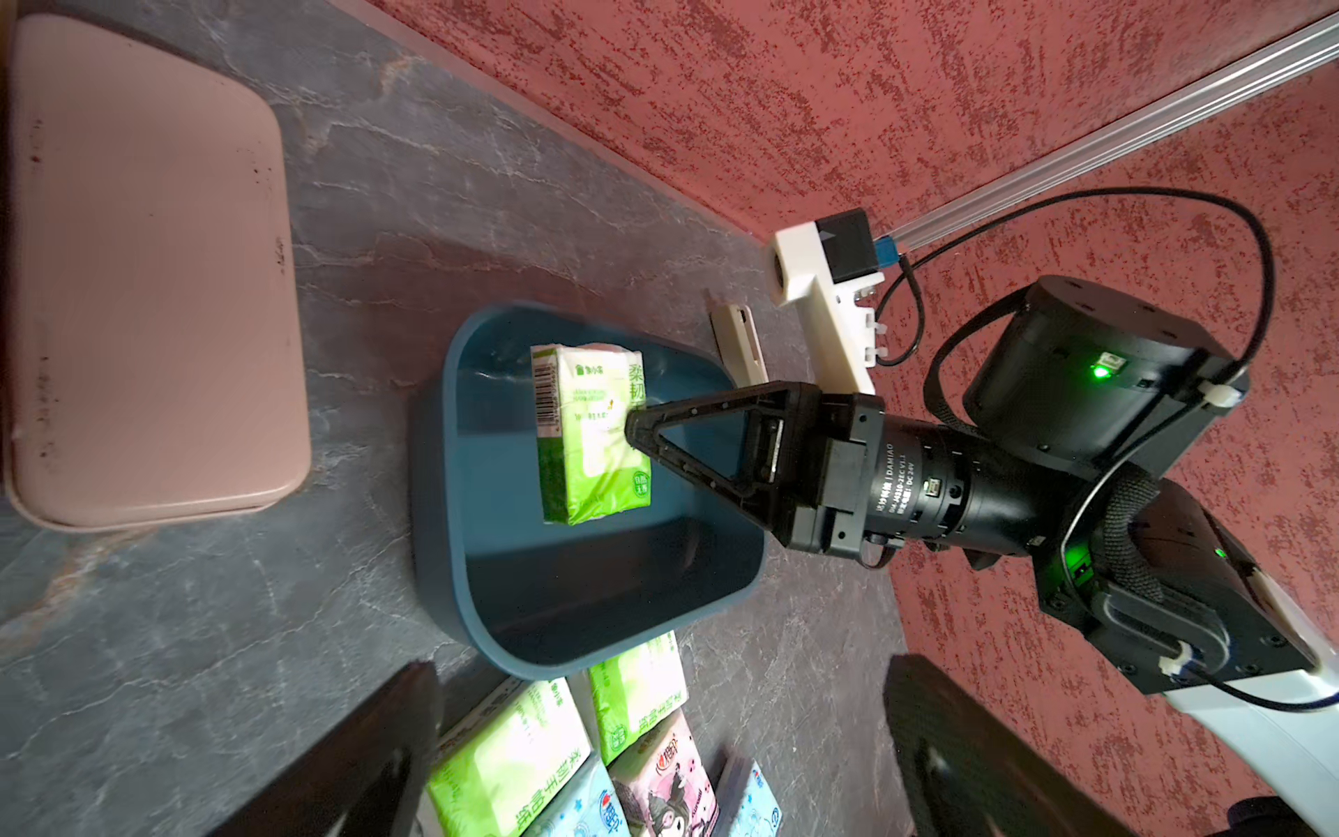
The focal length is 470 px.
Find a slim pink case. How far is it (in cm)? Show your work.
Location: (146, 274)
Endpoints: (154, 47), (158, 524)
Apparent size = √((158 - 154)² + (524 - 47)²) = 477 px
Physical size ≈ 16.4 cm
Distance from the camera = focal length · physical size / apparent size = 470 · 16.4 / 477 = 16.2 cm
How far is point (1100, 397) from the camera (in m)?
0.18
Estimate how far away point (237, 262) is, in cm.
17.8
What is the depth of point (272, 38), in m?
0.23
